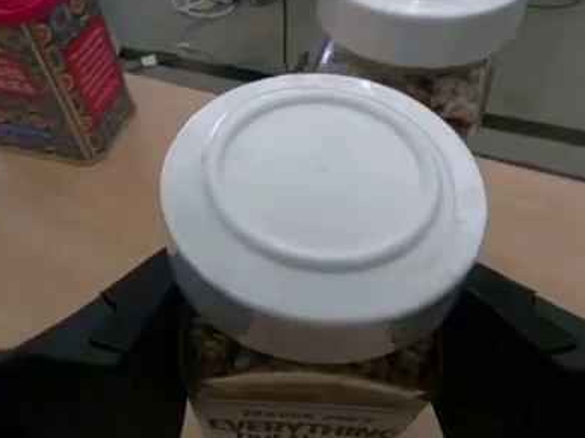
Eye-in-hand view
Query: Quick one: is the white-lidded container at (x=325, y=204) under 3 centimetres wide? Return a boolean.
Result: false
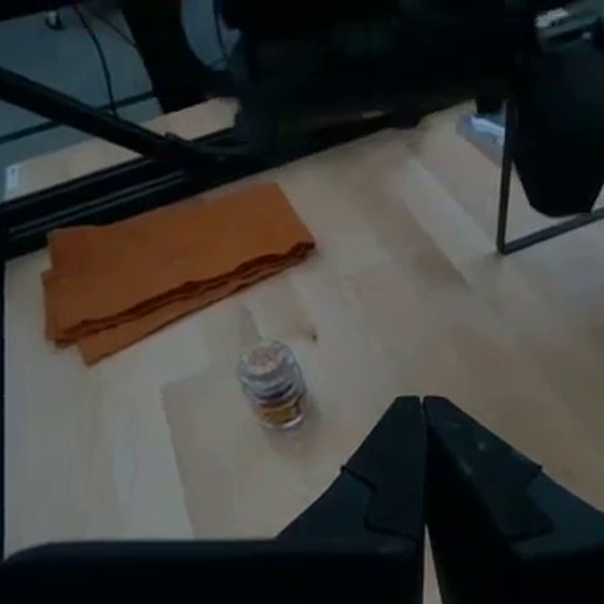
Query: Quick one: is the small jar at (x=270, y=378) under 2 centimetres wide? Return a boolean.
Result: false
